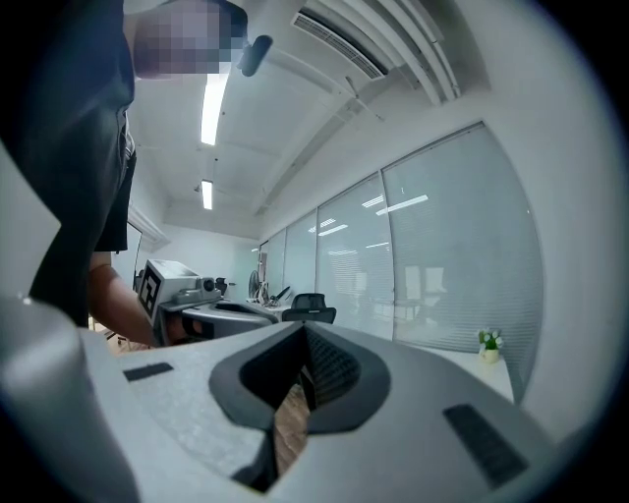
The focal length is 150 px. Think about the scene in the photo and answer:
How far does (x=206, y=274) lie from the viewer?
360.6cm
